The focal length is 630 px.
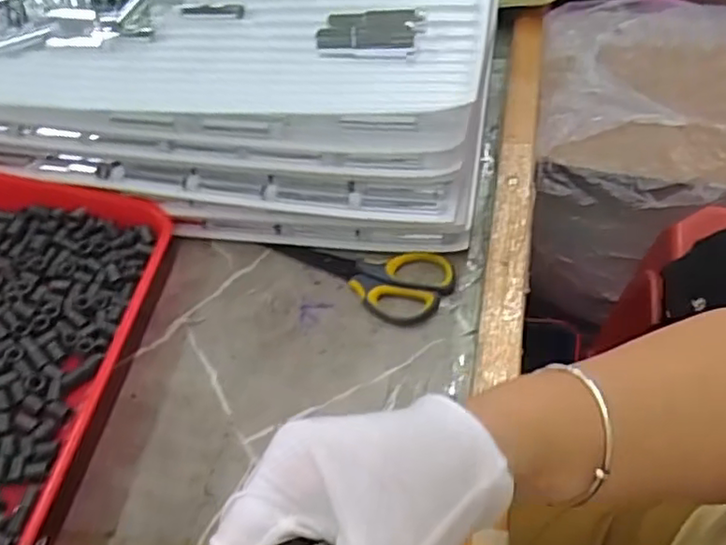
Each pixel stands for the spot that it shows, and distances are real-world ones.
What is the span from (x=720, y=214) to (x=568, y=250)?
250mm

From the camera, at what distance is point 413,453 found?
22.6cm

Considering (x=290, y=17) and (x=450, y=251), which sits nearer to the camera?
(x=450, y=251)

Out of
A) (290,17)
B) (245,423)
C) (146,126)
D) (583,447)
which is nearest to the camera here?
(583,447)

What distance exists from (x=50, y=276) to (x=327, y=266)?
21.1 centimetres

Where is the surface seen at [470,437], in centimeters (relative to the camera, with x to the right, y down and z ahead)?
(3.9, 6.1, 23.3)

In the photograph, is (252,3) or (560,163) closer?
(252,3)

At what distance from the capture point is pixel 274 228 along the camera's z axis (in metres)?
0.512

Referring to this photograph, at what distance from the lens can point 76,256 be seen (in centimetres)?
49.8

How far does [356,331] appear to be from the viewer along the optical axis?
18.01 inches

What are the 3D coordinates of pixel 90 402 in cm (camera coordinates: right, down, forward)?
(-18.6, 8.9, 43.3)

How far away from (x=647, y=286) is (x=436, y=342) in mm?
467

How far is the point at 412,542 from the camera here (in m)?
0.210

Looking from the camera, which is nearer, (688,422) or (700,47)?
(688,422)

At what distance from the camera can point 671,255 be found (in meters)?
0.756

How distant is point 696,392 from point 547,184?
0.587 m

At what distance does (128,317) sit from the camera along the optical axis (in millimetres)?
469

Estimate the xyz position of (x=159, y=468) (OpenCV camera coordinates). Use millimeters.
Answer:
(-131, 126, 409)

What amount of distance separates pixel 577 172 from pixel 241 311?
0.541 m

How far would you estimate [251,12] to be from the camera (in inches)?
21.50

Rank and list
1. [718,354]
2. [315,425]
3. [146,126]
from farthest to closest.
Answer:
1. [146,126]
2. [718,354]
3. [315,425]

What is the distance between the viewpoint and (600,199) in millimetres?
821

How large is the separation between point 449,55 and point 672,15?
2.261 ft
